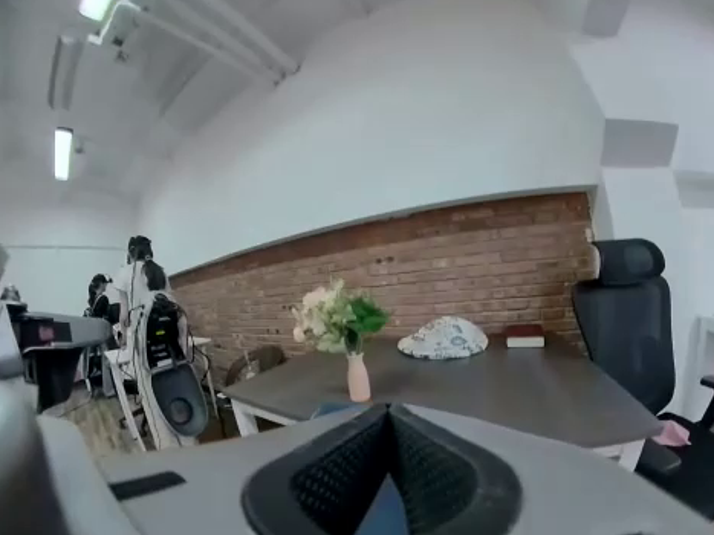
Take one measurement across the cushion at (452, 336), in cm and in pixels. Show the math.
Real span ≈ 41.7 cm
Opposite edges: (399, 341), (486, 334)
Span in pixels = √((486 − 399)² + (341 − 334)²) = 87 px
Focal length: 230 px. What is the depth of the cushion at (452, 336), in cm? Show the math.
Distance = focal length × real span / span in pixels = 230 × 41.7 / 87 = 110.2 cm
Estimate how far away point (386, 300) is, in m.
1.314
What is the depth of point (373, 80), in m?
1.085
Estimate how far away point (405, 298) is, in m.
1.269
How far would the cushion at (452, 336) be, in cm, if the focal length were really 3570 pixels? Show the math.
Distance = focal length × real span / span in pixels = 3570 × 41.7 / 87 = 1711.1 cm
